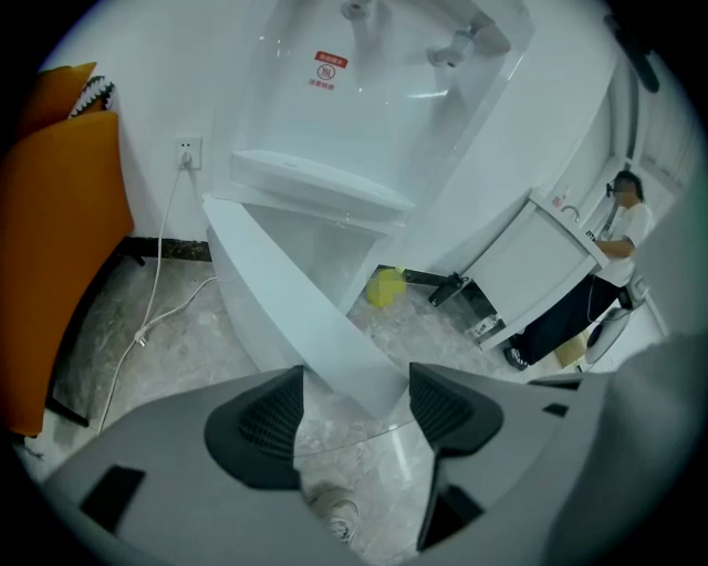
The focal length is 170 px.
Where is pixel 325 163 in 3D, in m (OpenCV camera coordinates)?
(-0.035, -0.153, 0.185)

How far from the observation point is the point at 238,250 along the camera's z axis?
12.9 cm

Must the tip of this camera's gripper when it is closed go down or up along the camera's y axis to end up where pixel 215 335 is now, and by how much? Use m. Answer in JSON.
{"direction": "down", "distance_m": 0.096}

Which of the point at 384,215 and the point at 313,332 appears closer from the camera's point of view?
the point at 313,332

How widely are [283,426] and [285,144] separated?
0.258m

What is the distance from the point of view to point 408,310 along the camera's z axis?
771 mm

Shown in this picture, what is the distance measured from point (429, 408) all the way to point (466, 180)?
723 mm

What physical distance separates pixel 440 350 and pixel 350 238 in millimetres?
649

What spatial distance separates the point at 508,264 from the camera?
0.717m

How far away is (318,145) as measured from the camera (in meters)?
0.167

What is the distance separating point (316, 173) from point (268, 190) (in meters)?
0.058

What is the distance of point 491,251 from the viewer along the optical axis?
0.798 meters

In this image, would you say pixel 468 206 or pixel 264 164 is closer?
pixel 264 164

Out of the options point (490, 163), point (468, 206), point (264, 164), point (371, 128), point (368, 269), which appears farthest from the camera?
point (468, 206)

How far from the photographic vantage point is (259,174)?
0.142 m

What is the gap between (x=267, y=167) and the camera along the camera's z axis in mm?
136

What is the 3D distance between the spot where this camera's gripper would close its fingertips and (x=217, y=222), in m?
0.195

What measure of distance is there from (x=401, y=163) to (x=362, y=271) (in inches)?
8.95

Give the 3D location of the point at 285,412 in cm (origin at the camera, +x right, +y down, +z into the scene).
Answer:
(-3.4, 6.6, 6.9)

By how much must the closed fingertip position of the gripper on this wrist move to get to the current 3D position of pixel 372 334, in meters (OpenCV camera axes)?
(0.063, 0.139, 0.493)

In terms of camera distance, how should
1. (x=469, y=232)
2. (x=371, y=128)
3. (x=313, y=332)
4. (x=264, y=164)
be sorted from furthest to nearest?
(x=469, y=232), (x=371, y=128), (x=264, y=164), (x=313, y=332)

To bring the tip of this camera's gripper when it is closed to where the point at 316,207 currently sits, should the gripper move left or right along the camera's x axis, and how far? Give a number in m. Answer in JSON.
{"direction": "left", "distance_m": 0.052}

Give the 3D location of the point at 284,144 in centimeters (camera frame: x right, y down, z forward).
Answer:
(-8.1, -16.4, 15.6)

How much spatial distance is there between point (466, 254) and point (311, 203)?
0.959 meters

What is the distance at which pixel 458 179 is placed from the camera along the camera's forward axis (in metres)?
0.489

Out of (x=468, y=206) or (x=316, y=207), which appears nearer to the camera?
(x=316, y=207)

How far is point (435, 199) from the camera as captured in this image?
0.223m
